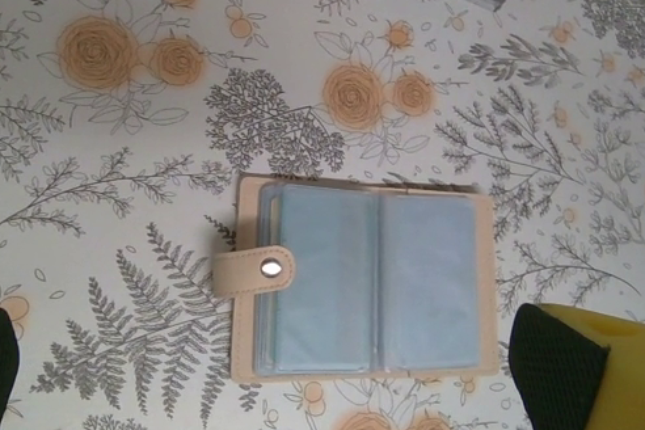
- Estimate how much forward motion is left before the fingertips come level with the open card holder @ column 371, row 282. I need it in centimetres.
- About 14.8 centimeters.
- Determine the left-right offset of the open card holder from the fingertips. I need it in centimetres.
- 6.3 centimeters right.
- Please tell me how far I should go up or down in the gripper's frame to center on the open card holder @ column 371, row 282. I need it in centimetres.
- 11.7 centimeters down.
